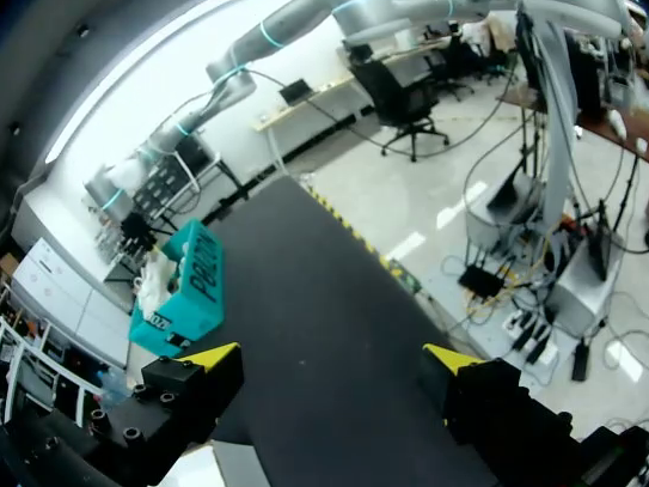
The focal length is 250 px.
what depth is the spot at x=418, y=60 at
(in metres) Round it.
2.93 metres
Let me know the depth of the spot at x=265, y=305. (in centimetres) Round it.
59 centimetres
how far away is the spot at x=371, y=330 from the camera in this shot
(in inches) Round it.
17 inches
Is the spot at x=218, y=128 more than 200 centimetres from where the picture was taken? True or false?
True
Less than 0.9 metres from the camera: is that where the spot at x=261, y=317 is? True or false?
True
